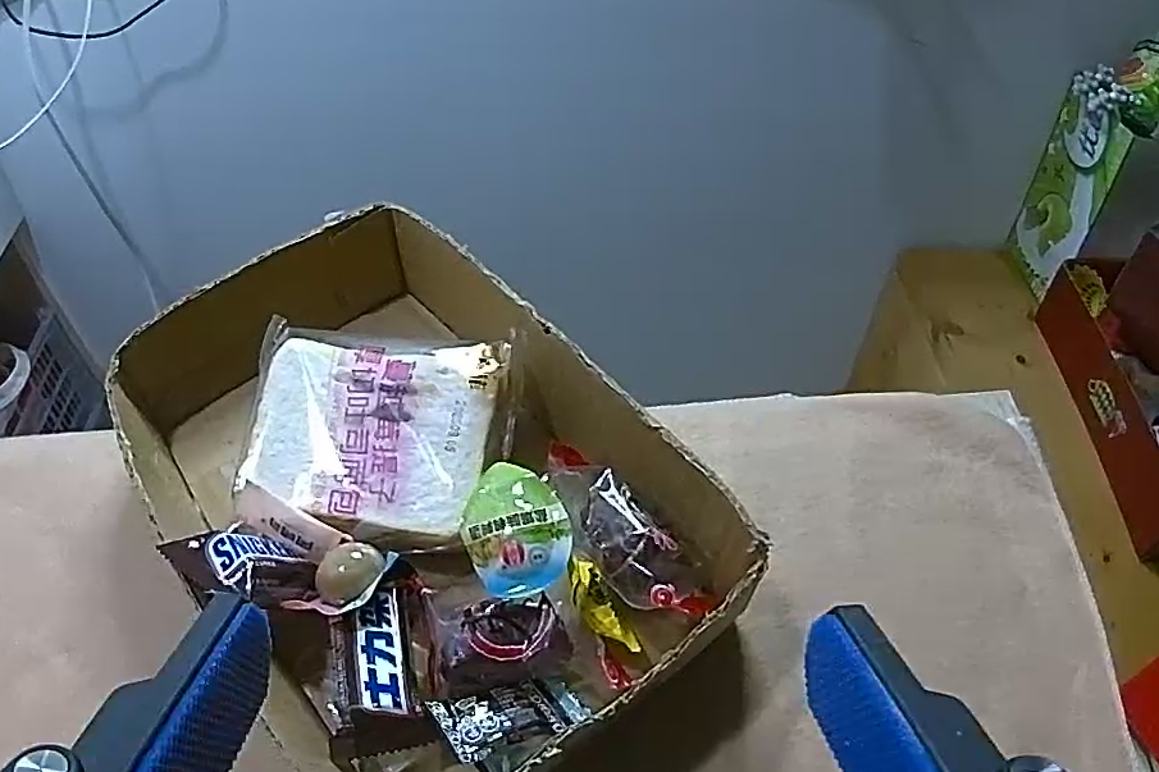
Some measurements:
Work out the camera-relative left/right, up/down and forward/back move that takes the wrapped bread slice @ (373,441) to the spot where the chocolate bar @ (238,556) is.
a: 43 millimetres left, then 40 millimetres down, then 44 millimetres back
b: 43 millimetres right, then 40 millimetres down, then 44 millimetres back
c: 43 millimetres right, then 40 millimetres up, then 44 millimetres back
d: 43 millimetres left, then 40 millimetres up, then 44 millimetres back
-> a: 43 millimetres left, then 40 millimetres down, then 44 millimetres back
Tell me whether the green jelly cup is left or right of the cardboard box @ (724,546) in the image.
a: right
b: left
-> b: left
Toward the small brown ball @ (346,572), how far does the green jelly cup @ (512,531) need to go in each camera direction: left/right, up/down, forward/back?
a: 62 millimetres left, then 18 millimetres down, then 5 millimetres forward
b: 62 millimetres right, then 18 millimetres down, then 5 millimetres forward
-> a: 62 millimetres left, then 18 millimetres down, then 5 millimetres forward
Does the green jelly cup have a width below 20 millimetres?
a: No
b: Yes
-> a: No
